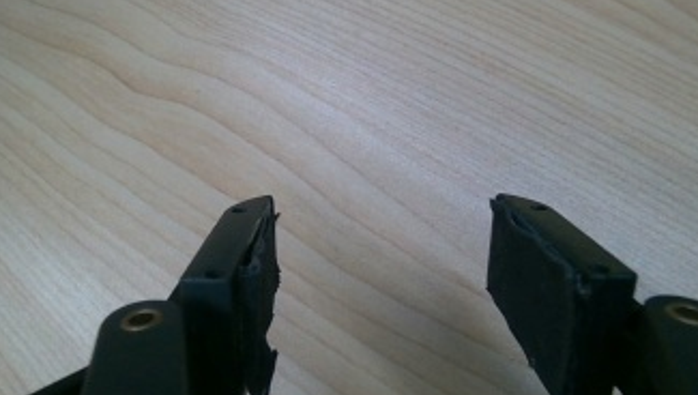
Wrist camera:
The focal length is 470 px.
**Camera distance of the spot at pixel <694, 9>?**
14.8 centimetres

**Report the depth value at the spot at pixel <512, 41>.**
15.3 centimetres

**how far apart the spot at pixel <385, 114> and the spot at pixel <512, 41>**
4.9 centimetres

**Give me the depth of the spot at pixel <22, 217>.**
15.2 centimetres

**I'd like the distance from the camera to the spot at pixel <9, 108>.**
16.9 centimetres

